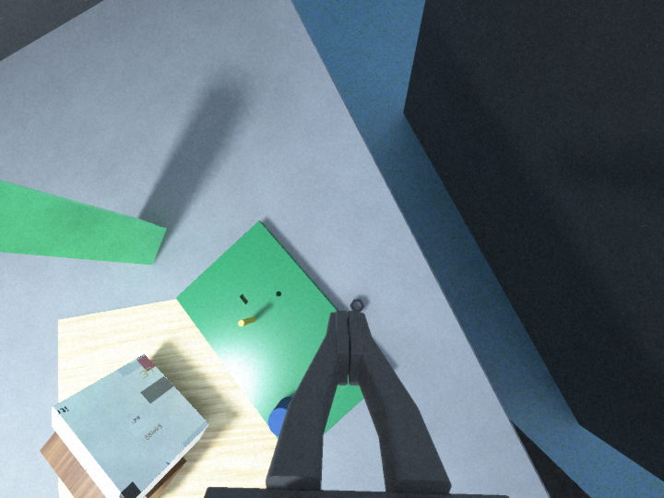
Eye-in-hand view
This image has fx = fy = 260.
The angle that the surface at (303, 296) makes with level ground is 0°.
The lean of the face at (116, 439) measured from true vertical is 28°.
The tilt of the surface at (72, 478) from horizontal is 0°.
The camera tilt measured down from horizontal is 79°.
